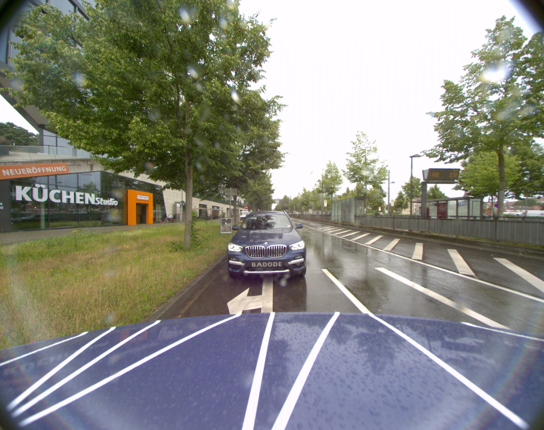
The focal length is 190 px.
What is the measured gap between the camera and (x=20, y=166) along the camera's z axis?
41.0ft

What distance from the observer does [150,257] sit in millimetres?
5868

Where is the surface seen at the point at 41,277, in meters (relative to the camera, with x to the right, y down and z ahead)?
(-5.25, 1.36, 4.33)

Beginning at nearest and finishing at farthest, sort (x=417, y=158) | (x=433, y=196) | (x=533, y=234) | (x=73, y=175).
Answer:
1. (x=533, y=234)
2. (x=417, y=158)
3. (x=73, y=175)
4. (x=433, y=196)

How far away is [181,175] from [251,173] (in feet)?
33.5

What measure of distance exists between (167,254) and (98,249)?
2898mm

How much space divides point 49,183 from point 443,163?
2503 centimetres

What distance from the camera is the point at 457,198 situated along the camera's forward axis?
19.2 meters

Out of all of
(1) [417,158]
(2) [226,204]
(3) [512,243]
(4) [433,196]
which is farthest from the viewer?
(2) [226,204]

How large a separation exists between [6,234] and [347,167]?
2453 cm

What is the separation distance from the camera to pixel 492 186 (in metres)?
17.2

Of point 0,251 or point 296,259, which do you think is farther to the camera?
point 0,251

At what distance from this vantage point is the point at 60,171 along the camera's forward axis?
580 inches

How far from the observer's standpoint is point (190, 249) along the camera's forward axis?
7.07 m

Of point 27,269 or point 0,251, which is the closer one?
point 27,269

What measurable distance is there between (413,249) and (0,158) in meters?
24.0

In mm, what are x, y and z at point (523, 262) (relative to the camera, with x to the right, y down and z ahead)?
(7362, 1321, 5622)

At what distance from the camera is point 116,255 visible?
6.69 m

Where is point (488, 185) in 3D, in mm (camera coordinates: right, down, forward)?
(19215, -2865, 17062)

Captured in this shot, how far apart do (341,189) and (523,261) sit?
2185 centimetres

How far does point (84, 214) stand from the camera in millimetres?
39248

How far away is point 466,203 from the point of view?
797 inches

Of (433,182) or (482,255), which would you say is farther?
(433,182)
